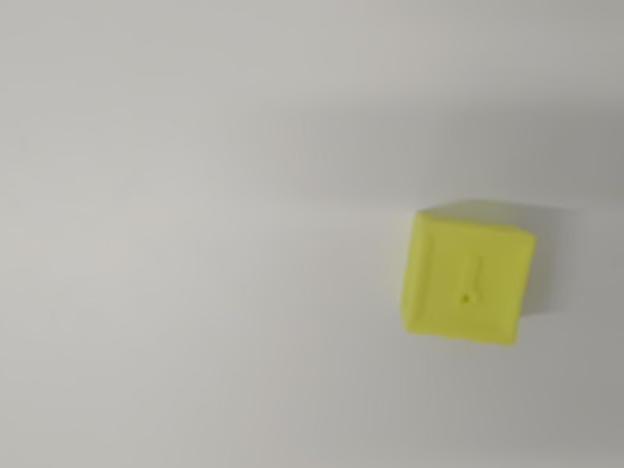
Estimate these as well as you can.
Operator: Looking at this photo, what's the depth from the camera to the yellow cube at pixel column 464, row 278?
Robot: From the lens, the yellow cube at pixel column 464, row 278 is about 13.3 in away.
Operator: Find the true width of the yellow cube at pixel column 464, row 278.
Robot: The yellow cube at pixel column 464, row 278 has a width of 2.3 in.
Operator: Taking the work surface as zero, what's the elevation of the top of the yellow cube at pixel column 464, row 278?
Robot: The top of the yellow cube at pixel column 464, row 278 is 2.1 in above the work surface.
